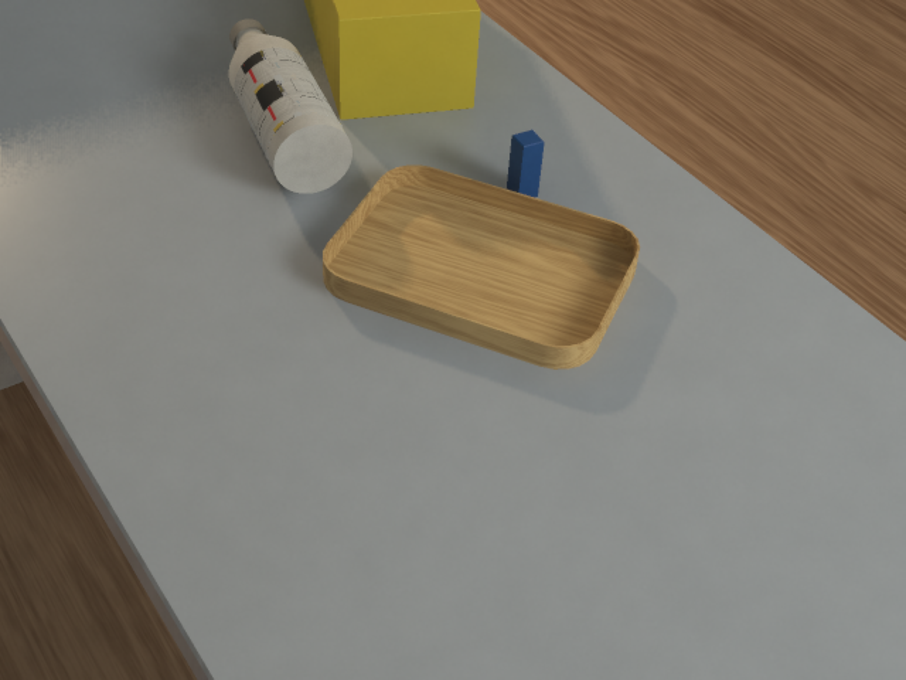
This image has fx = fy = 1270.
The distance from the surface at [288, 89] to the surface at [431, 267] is 17.9 centimeters.
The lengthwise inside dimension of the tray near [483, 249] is 19.6 centimeters.
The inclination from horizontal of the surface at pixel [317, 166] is 90°.
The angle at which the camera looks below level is 43°.
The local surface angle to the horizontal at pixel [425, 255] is 0°.
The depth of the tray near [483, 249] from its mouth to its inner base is 1.8 centimeters.
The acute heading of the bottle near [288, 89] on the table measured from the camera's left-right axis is 68°.
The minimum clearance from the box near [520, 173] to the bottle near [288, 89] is 11.7 centimeters.
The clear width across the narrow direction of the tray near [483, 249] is 14.1 centimeters.
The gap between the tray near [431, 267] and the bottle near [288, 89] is 2.7 centimeters.
